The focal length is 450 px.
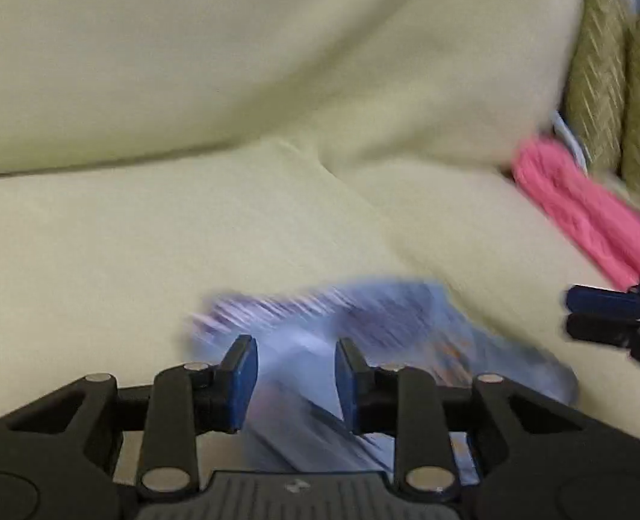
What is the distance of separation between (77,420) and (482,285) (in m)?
0.42

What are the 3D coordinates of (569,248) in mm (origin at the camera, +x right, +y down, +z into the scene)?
(375, -16, 602)

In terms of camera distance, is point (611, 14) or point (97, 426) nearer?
point (97, 426)

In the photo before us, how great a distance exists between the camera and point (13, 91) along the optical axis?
0.820ft

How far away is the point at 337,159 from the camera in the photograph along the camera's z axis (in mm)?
504

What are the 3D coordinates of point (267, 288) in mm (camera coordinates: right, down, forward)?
(-38, 21, 327)

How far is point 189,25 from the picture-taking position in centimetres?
30.5

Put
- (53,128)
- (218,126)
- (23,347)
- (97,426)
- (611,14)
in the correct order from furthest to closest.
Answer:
1. (611,14)
2. (218,126)
3. (53,128)
4. (23,347)
5. (97,426)

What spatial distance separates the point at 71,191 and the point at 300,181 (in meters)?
0.22

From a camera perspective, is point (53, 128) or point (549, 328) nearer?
point (53, 128)

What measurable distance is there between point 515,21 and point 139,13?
19.31 inches

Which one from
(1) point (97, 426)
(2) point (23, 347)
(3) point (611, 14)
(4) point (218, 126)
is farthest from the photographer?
(3) point (611, 14)

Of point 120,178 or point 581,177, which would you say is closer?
point 120,178

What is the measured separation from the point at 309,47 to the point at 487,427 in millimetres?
393

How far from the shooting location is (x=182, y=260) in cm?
31.7

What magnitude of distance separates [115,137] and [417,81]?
34.4cm

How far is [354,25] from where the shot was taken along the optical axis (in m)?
0.40

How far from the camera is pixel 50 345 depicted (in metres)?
0.23

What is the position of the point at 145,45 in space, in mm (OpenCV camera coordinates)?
(-131, -162, 295)

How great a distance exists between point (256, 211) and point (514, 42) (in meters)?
0.44

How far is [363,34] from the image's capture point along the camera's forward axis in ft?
1.38

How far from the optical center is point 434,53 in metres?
0.48

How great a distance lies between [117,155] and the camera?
363 millimetres
